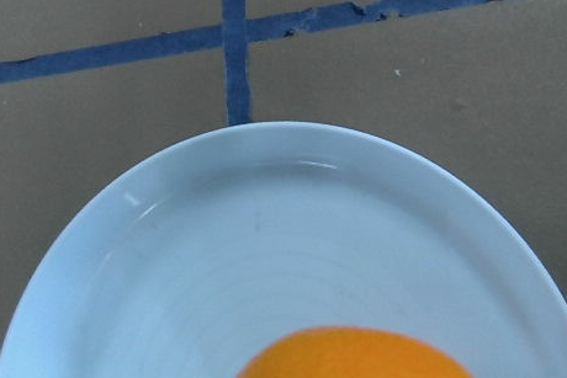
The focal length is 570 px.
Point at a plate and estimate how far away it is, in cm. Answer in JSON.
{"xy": [250, 234], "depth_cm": 20.2}
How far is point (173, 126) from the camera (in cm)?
22.3
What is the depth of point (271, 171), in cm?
20.1
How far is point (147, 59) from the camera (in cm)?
23.3
